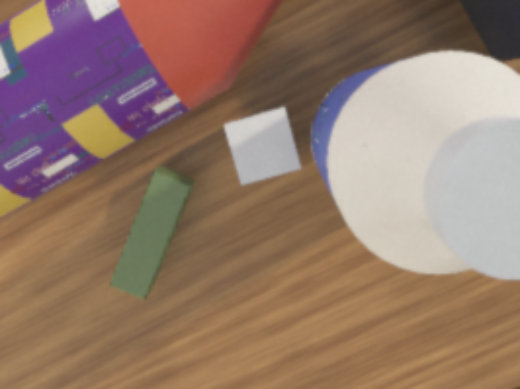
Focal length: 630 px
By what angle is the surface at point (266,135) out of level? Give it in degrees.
0
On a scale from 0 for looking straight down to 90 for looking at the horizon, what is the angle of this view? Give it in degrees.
9
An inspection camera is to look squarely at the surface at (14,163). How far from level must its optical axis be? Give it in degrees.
55
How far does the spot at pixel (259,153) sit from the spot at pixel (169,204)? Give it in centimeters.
4.8
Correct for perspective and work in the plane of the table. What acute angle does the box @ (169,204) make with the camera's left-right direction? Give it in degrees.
67
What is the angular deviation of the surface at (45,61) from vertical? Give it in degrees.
80
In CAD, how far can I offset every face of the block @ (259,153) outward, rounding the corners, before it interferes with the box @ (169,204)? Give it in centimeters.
2.3
